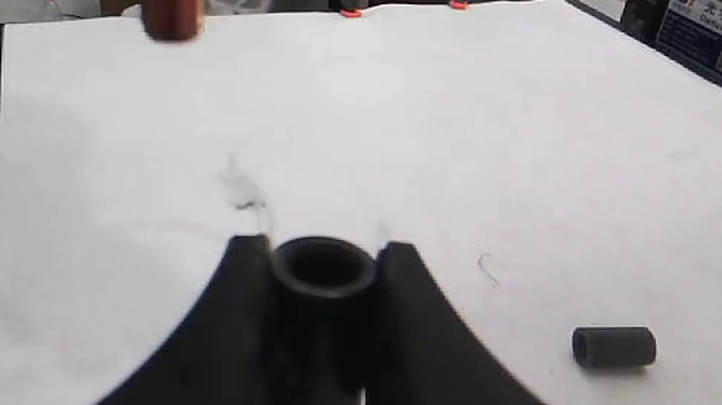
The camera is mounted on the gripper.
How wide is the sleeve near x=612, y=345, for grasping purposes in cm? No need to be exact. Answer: 2 cm
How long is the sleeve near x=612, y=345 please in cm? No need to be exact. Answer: 4 cm
